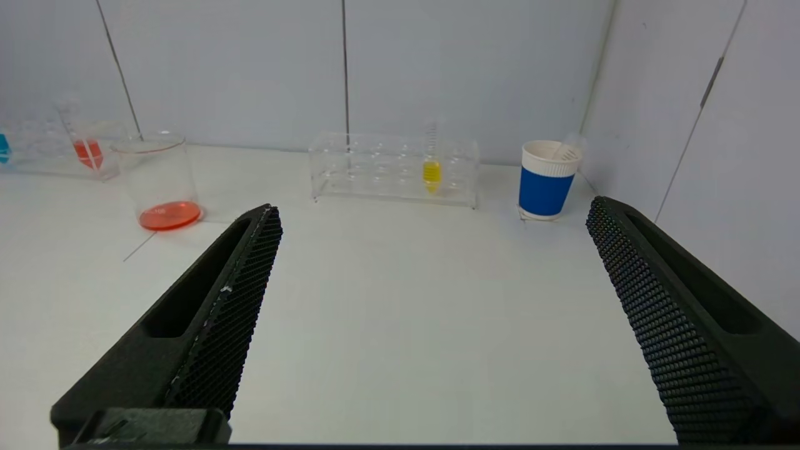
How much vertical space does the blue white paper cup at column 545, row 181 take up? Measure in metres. It stands 0.088 m high.
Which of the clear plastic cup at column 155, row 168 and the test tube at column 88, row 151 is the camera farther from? The test tube, by depth.
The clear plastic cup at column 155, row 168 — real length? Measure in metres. I'd guess 0.124 m.
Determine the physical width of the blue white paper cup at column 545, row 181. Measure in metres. 0.063 m or so.
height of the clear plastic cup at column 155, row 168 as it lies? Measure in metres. Its top is 0.102 m up.
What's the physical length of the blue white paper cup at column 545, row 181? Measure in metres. Roughly 0.109 m at its longest.
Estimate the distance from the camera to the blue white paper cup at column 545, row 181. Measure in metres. Its depth is about 0.519 m.
